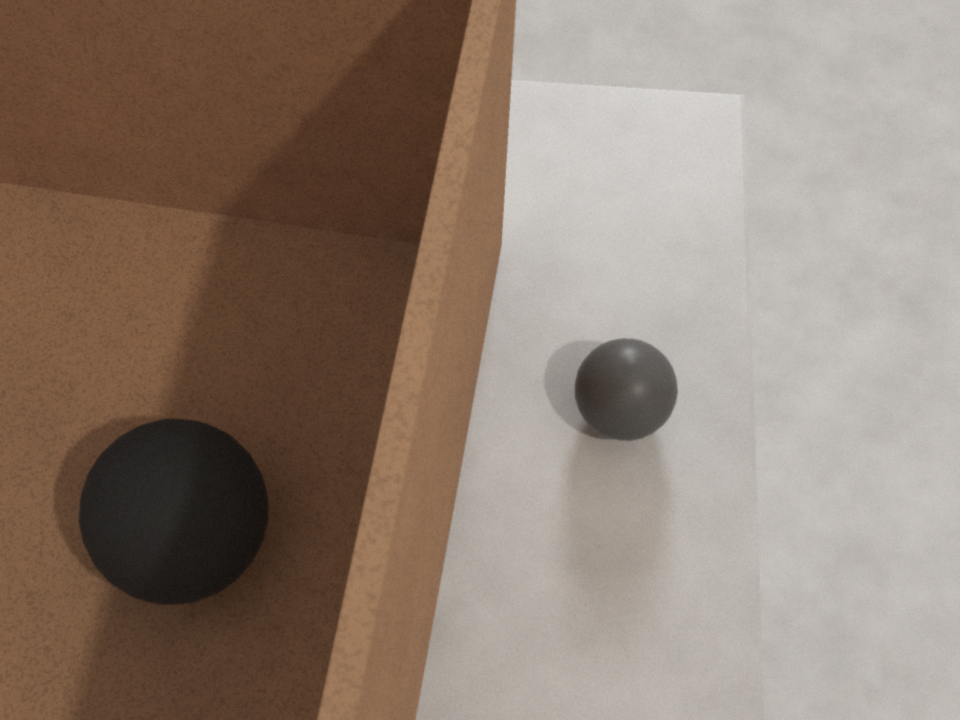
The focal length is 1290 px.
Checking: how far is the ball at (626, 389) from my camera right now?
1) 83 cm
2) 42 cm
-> 2
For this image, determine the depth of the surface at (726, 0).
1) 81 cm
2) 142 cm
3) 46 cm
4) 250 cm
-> 2
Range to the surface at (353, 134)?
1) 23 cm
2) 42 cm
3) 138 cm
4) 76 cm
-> 2
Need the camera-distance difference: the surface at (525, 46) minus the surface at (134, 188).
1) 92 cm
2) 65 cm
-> 1
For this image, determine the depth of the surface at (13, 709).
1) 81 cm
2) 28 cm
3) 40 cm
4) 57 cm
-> 3
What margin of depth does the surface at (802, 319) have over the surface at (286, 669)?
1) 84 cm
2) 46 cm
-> 1
